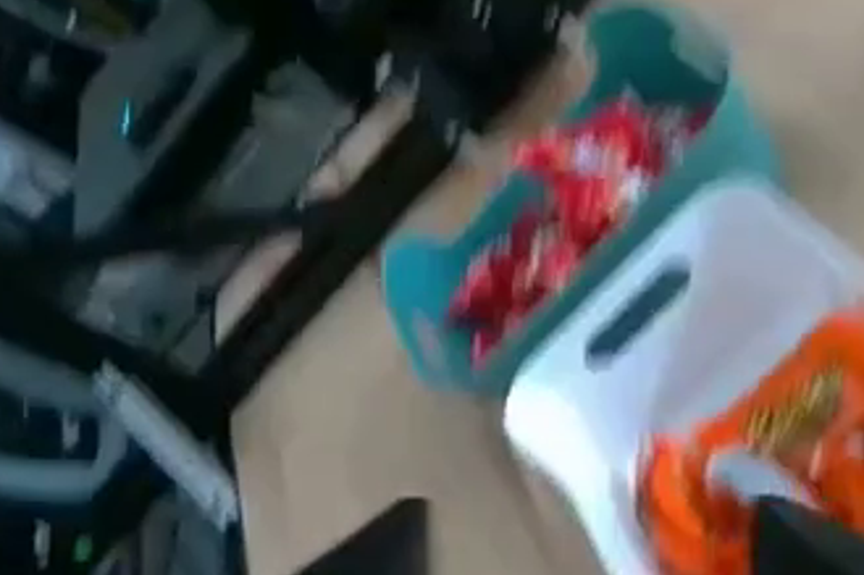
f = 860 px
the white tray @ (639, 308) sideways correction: Right 0.04 metres.
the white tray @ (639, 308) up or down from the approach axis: Down.
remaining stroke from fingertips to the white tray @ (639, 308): 0.25 metres.
